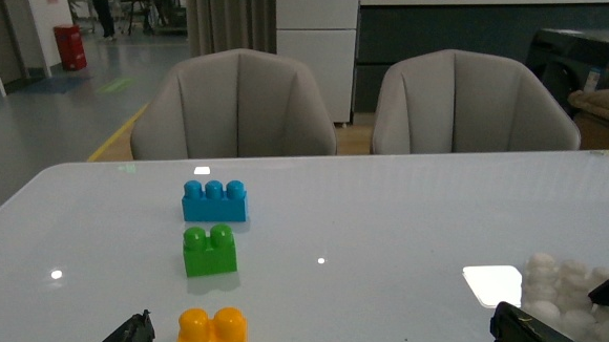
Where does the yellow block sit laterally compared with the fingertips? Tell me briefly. Around 2.4 inches to the left.
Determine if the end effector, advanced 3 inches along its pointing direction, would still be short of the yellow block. Yes
